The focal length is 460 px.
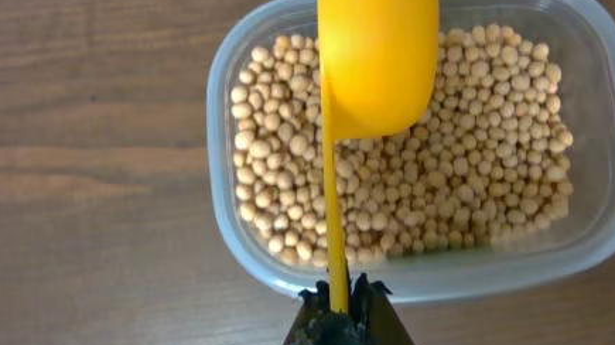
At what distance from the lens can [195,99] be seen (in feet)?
0.817

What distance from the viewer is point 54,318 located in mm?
242

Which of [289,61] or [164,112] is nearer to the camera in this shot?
[289,61]

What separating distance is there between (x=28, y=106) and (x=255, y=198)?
0.162 m

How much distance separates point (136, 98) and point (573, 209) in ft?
0.721

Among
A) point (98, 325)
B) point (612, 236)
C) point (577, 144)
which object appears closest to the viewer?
point (612, 236)

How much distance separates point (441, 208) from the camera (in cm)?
18.8

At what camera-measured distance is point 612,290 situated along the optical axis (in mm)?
222

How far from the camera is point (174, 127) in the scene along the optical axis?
248 mm

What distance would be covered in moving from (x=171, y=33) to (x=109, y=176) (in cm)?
8.4

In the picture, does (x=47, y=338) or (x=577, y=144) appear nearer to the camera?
(x=577, y=144)

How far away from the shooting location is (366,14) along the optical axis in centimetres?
12.7

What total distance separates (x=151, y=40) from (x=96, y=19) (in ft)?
0.113

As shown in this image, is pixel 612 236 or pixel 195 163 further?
pixel 195 163

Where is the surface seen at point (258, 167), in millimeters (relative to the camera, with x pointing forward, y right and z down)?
(172, -18, -2)

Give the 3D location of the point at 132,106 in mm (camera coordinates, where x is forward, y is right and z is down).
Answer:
(251, -94, -35)

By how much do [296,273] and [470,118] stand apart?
0.102 meters

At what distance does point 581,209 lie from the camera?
0.581 ft

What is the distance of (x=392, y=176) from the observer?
0.193 meters

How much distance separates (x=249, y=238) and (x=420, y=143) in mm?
87

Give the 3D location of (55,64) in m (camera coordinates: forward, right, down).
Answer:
(0.257, -0.138, -0.059)

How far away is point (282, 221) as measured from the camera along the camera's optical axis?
6.76 inches

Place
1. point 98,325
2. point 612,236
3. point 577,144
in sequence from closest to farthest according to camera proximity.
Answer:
1. point 612,236
2. point 577,144
3. point 98,325
